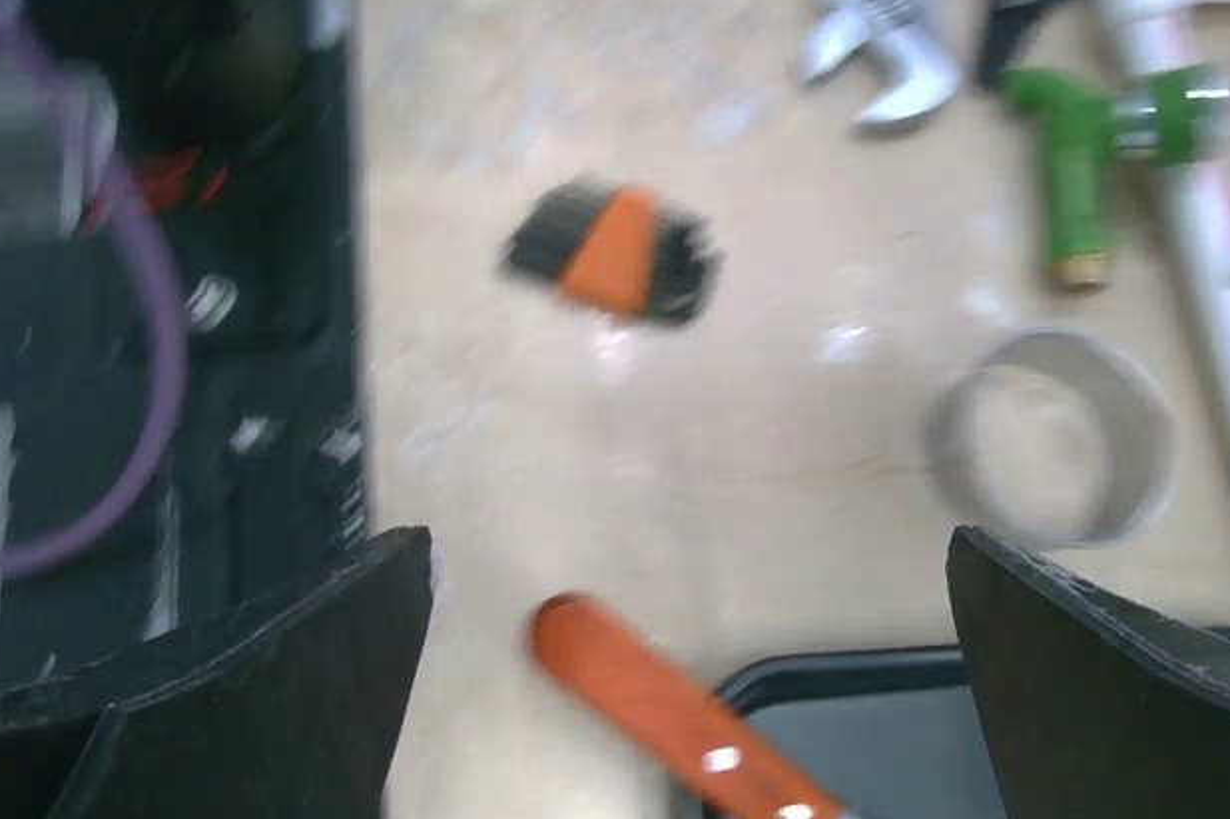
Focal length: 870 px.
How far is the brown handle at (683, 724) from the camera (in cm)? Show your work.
Physical span ≈ 2.4 cm
Edge pixels: (656, 759), (709, 694)
Span in the image = √((709 - 656)² + (759 - 694)²) = 84 px
Depth = focal length × physical span / span in the image = 870 × 2.4 / 84 = 24.9 cm
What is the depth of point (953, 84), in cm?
38.8
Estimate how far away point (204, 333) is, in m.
0.30
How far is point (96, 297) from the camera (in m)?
0.30
